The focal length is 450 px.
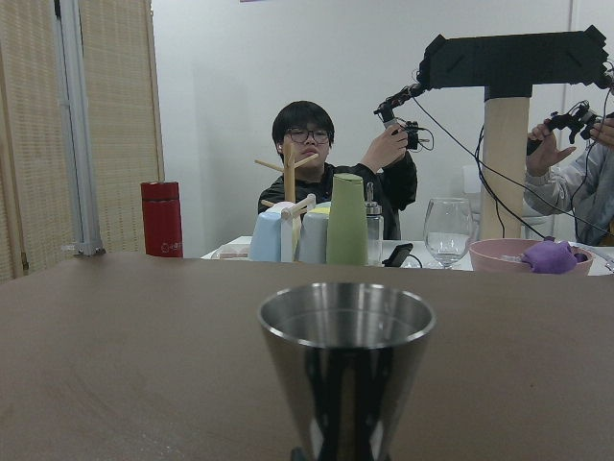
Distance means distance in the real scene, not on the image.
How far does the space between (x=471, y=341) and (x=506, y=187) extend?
0.856 m

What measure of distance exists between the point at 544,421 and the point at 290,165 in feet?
2.660

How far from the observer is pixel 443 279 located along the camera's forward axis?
606 millimetres

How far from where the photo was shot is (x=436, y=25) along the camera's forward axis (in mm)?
2317

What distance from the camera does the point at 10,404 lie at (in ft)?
1.052

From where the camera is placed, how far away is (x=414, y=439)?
10.98 inches

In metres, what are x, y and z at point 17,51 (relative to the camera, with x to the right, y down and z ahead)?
(-0.769, -0.482, 1.176)

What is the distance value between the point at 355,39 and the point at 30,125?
1.721 m

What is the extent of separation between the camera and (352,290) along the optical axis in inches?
8.58

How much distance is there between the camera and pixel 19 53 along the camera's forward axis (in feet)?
3.884

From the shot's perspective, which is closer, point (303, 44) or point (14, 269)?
point (14, 269)

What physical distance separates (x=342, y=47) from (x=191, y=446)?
243.7cm

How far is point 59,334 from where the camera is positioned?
44.3 cm

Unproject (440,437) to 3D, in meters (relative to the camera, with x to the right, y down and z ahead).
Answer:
(0.084, 0.129, 0.281)

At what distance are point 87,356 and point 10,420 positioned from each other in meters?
0.095

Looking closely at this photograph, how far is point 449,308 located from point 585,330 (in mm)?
130

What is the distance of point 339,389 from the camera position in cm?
15.0

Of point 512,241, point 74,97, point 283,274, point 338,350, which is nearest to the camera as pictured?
point 338,350

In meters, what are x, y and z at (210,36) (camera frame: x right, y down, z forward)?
(-0.550, -1.111, 2.528)

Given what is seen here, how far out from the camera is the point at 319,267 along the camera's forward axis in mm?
670

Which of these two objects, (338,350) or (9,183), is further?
(9,183)

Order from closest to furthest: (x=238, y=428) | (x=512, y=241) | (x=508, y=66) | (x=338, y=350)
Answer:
1. (x=338, y=350)
2. (x=238, y=428)
3. (x=512, y=241)
4. (x=508, y=66)

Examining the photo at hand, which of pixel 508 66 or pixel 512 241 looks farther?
pixel 508 66
